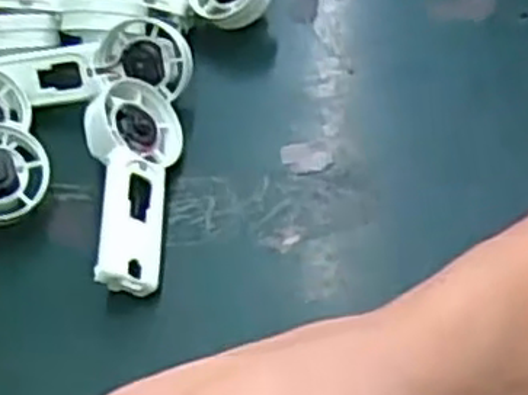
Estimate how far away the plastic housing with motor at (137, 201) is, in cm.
37.4
